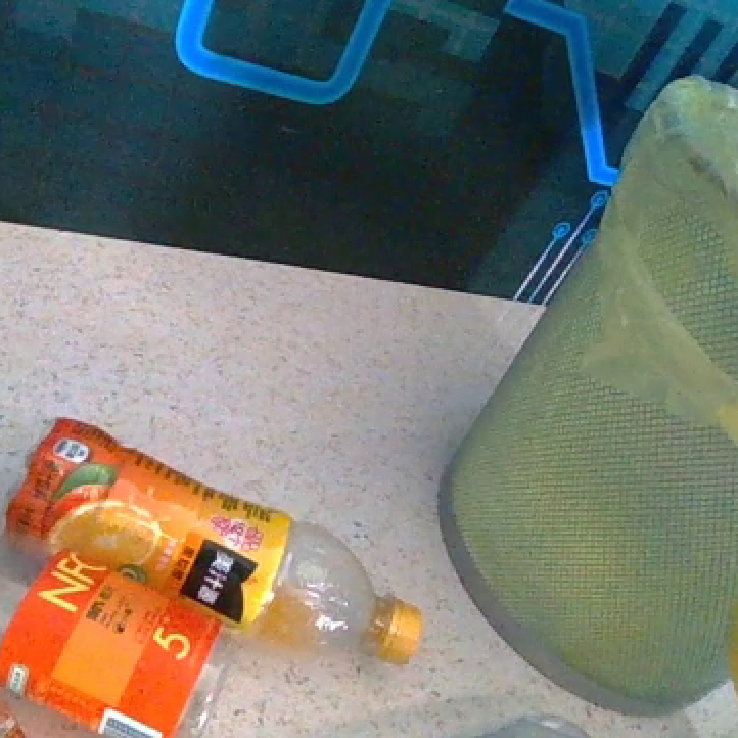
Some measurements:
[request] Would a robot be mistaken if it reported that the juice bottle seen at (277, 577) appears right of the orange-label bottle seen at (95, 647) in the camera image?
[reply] no
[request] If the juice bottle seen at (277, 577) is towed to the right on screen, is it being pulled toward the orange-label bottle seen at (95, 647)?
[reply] no
